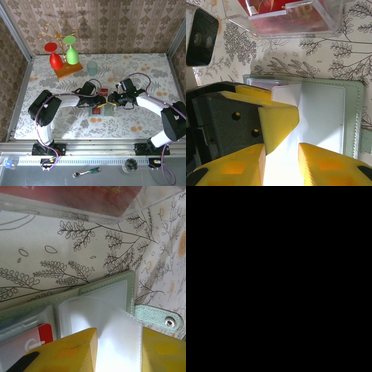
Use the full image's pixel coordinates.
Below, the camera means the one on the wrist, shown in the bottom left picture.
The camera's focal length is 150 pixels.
Query: I'm teleoperating. How do I nudge the gripper in its own frame to get to the tucked red card @ 46,332 in inches? Reply in plain English.
Result: The tucked red card @ 46,332 is 1.4 inches to the left, 0.6 inches up and 0.5 inches back.
